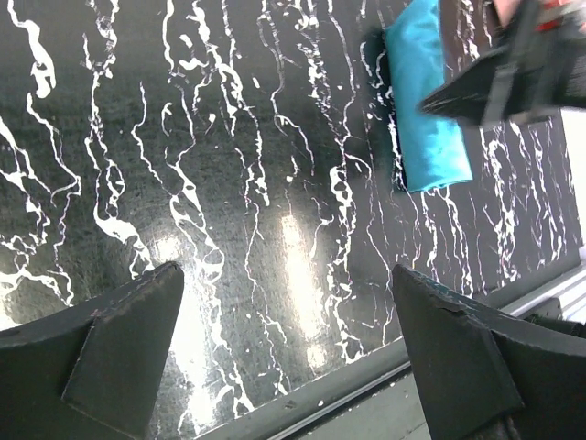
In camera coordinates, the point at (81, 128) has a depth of 25.8cm.
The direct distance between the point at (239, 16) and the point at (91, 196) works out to 21.2cm.
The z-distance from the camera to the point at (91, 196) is 25.8cm.
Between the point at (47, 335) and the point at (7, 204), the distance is 21.9cm.
